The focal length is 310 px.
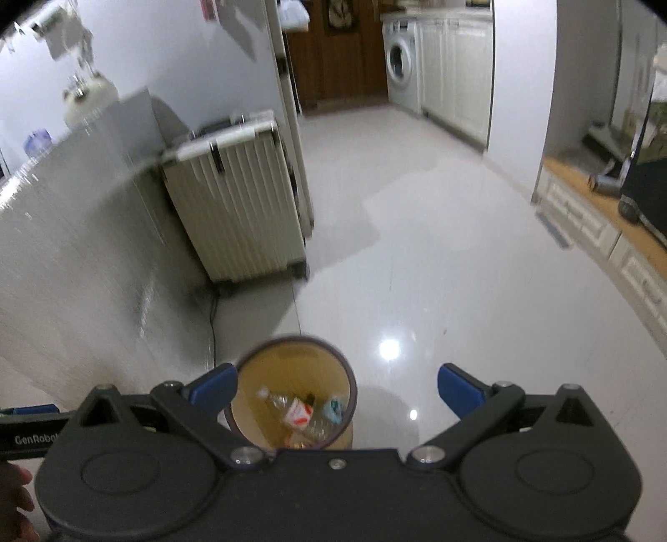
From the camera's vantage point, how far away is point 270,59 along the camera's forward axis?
73.1 cm

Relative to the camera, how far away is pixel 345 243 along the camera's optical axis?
3.905 ft

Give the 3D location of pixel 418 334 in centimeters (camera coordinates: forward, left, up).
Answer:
(88.0, -22.8, -13.1)

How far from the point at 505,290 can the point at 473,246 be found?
0.238 meters

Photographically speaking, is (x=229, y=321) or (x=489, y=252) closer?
(x=229, y=321)

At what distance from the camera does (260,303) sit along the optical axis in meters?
1.030

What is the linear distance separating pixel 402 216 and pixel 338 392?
842 millimetres

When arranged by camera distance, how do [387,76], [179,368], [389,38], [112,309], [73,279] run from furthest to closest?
1. [387,76]
2. [389,38]
3. [179,368]
4. [112,309]
5. [73,279]

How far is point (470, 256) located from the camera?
1.069m

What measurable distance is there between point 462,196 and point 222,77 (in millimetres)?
1132

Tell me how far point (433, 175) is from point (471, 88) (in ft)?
2.098

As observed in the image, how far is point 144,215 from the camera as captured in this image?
2.019 ft

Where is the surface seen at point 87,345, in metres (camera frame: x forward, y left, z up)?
(0.342, 0.375, -0.083)

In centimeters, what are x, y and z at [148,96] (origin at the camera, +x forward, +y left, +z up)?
(64.8, 56.5, 57.1)

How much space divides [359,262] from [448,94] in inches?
57.57

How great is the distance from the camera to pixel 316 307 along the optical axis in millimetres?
992

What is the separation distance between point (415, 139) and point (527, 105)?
911mm

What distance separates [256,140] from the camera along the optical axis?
70.5cm

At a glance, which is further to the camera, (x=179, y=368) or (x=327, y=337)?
(x=327, y=337)

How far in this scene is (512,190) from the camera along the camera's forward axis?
53.21 inches

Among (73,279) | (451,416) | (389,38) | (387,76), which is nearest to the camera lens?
(73,279)

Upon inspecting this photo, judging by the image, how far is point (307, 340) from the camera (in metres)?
0.601

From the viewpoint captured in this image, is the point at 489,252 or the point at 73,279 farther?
the point at 489,252
